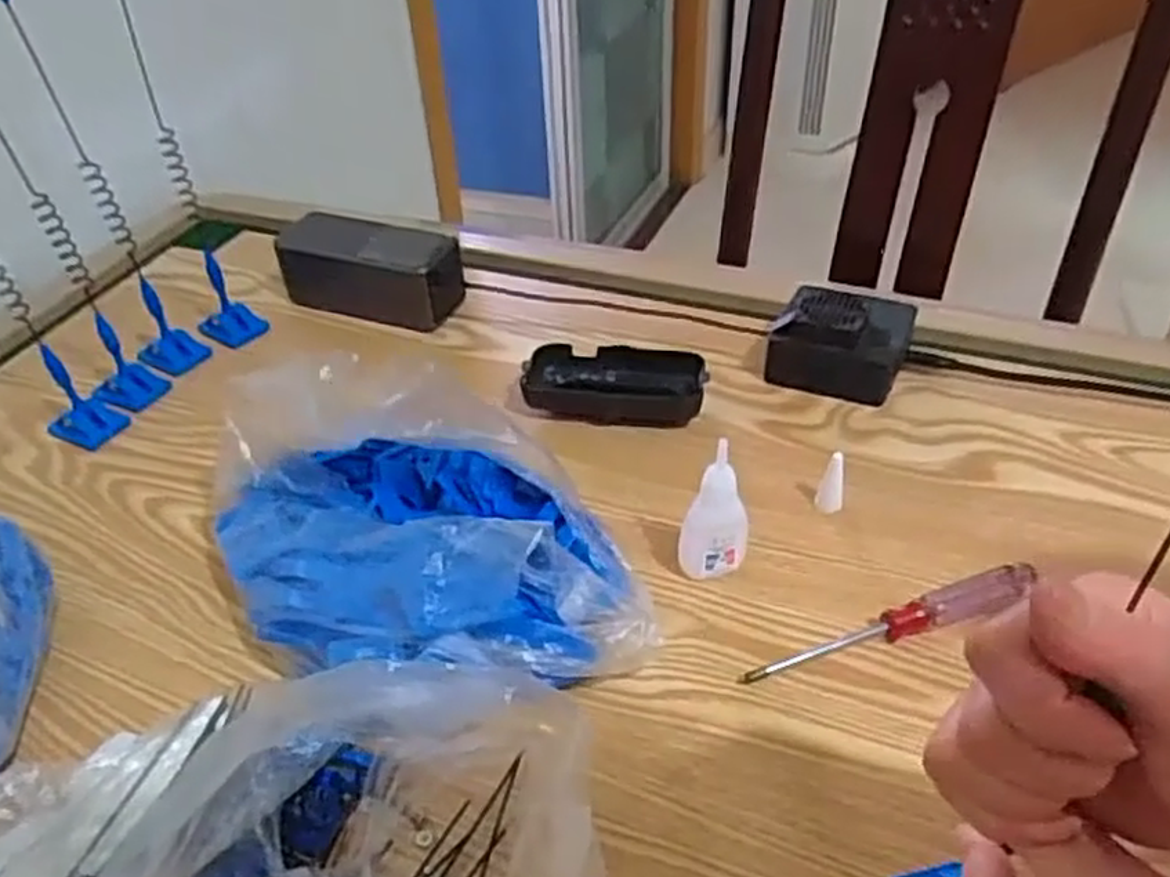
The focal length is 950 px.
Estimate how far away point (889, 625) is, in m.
0.447
